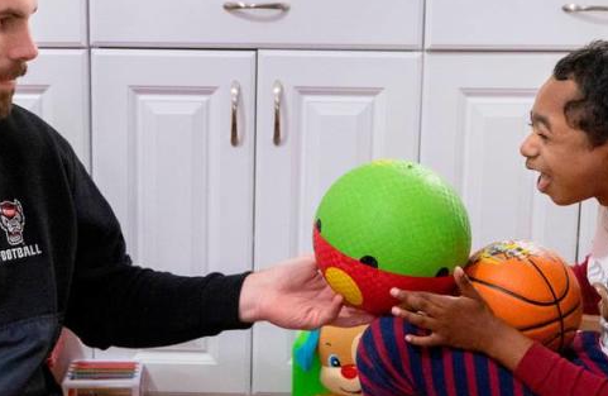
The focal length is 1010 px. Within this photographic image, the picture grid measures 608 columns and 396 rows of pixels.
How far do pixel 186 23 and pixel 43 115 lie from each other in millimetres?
410

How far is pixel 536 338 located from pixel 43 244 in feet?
2.62

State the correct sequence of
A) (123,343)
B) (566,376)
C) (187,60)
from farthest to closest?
(187,60), (123,343), (566,376)

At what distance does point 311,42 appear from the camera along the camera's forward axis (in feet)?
7.87

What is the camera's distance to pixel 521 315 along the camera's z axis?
1.61m

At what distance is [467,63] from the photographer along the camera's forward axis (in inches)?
95.8

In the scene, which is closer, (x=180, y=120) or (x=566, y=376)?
(x=566, y=376)

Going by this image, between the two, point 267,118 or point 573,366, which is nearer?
point 573,366

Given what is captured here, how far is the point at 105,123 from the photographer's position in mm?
2401

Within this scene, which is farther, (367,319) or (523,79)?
(523,79)

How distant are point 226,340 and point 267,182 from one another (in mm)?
413

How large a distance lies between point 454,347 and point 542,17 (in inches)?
43.3

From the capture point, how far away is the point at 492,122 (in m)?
2.46

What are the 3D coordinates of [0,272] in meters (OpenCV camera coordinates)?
(-0.46, 0.11, 1.50)

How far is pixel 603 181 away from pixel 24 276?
3.04 feet

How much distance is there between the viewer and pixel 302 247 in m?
2.49

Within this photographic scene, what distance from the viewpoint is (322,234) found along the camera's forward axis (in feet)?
5.21

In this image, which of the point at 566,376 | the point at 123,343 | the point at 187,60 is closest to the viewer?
the point at 566,376

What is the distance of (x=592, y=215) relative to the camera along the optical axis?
249 cm

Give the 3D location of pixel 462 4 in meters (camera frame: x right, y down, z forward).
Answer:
(0.37, -0.45, 2.40)

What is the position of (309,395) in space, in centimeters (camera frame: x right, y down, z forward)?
(1, 48, 244)

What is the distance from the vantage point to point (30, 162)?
1.61m

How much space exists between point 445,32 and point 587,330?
34.8 inches
